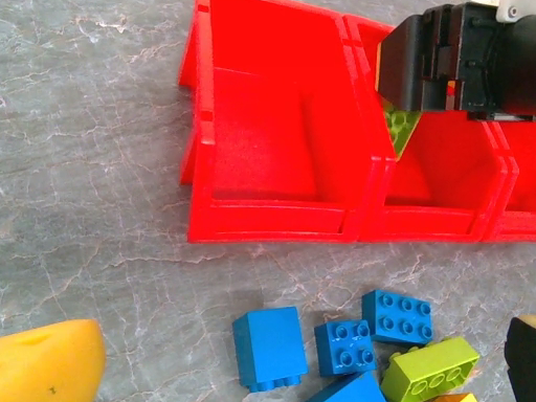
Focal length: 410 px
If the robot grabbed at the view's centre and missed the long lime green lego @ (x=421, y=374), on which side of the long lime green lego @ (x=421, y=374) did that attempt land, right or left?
left

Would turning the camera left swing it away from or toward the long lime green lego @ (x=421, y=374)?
away from

